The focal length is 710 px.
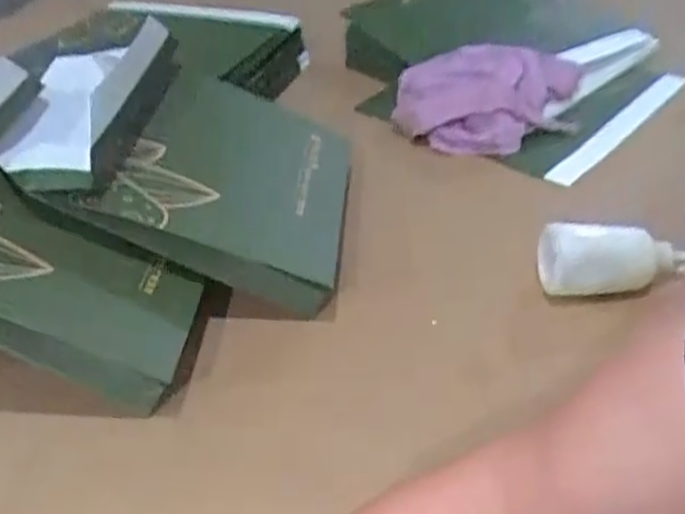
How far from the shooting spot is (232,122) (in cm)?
94.7

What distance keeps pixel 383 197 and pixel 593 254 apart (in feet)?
0.92

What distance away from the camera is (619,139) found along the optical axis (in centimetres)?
83.8

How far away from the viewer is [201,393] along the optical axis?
23.61 inches

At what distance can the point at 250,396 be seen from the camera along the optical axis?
60.4cm

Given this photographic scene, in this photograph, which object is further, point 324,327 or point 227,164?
point 227,164

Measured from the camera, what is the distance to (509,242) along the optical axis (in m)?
0.78

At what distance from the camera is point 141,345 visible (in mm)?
564

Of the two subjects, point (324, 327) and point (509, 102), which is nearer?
point (324, 327)

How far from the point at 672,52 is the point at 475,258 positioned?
0.53 meters

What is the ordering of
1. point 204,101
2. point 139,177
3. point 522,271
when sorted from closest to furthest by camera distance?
point 139,177 → point 522,271 → point 204,101

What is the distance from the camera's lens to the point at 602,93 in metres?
0.94

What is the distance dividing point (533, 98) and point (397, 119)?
163 mm

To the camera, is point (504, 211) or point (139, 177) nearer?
point (139, 177)

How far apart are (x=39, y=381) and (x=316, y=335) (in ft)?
0.77

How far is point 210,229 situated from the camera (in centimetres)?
113.1

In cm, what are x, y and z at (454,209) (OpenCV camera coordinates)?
(12.7, -5.3, 81.0)

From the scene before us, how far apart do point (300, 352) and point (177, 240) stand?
144mm

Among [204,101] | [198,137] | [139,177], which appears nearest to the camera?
[139,177]

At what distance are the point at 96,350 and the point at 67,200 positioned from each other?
130 mm

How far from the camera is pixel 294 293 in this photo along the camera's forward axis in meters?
0.64

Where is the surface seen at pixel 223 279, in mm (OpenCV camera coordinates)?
(-105, 20, 631)

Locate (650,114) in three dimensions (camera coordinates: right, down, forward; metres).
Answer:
(0.372, -0.172, 0.862)
